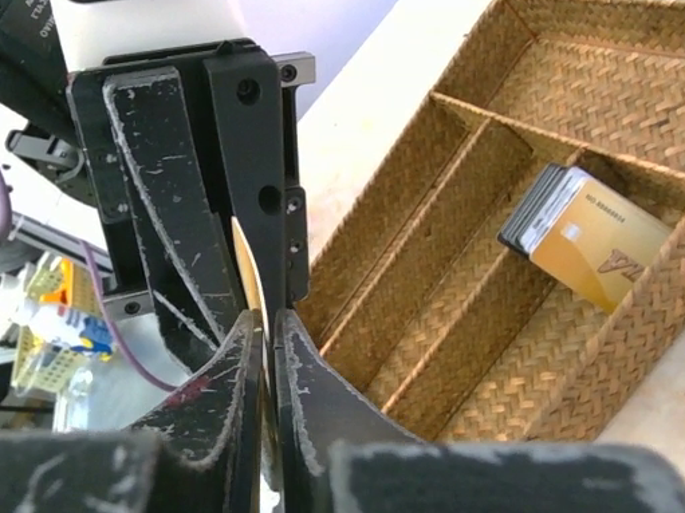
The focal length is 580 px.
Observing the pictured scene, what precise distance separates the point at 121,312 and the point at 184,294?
36 mm

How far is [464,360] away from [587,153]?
154mm

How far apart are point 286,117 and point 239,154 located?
0.037 meters

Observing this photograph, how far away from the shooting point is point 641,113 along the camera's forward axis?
0.417 meters

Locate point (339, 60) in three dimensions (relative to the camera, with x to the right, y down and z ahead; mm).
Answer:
(-5, -275, 810)

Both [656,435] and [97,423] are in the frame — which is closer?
[656,435]

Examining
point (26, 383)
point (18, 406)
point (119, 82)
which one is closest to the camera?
point (119, 82)

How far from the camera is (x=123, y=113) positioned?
0.509 feet

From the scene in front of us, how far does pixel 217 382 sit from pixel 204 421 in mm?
16

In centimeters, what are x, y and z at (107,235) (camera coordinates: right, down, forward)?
(-8.3, -0.8, 19.7)

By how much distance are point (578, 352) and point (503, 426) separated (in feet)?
0.223

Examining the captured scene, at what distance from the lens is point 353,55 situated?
754mm

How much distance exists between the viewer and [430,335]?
46.7 centimetres

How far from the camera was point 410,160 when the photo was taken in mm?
507

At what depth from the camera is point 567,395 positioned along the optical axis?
12.55 inches

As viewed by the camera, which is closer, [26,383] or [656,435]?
[656,435]

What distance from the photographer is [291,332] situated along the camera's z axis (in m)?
0.123

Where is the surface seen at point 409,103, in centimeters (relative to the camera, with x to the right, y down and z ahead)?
(7.0, -16.3, 62.2)

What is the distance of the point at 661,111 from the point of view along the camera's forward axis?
0.405m

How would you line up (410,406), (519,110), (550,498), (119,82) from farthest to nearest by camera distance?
(519,110) → (410,406) → (119,82) → (550,498)

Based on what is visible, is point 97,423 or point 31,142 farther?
point 97,423

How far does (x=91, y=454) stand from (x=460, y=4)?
2.223 feet

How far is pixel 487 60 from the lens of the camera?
50.8cm
